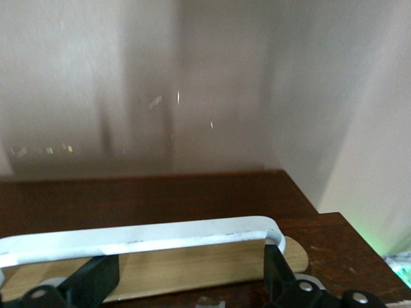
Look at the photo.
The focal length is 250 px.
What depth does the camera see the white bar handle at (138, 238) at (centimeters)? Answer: The white bar handle at (138, 238) appears at a camera distance of 13.1 centimeters.
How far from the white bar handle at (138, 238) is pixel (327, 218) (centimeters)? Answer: As the crow flies, pixel (327, 218) to the white bar handle at (138, 238) is 17.7 centimeters.
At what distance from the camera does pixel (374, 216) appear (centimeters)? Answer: The range from the camera to pixel (374, 216) is 42.0 centimeters.
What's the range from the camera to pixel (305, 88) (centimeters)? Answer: Pixel (305, 88) appears at a camera distance of 27.2 centimeters.
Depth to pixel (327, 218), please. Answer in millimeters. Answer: Pixel (327, 218) lies at roughly 229 millimeters from the camera.
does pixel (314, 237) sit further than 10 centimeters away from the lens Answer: Yes.
